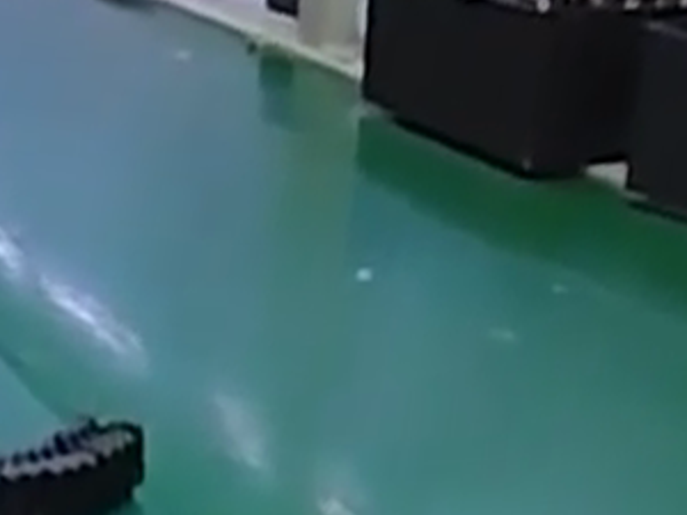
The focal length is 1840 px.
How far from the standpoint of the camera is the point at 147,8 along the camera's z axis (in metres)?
1.642

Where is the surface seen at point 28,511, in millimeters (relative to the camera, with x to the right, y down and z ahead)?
(-94, 76, 542)

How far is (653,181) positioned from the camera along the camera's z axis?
1078 mm

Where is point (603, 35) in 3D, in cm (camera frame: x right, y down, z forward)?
(13.7, -11.8, 100.7)

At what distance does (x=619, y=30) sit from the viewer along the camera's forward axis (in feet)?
3.288

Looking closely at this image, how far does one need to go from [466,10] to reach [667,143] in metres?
0.148

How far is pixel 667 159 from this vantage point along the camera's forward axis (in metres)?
1.056

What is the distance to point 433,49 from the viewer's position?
115.7cm

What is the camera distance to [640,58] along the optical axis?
101.1 cm

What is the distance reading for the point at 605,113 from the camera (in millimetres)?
1057

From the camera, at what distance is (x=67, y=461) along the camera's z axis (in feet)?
1.837

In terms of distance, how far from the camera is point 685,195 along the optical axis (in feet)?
3.511

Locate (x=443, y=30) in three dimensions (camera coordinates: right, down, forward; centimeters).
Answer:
(6.0, -13.8, 114.2)
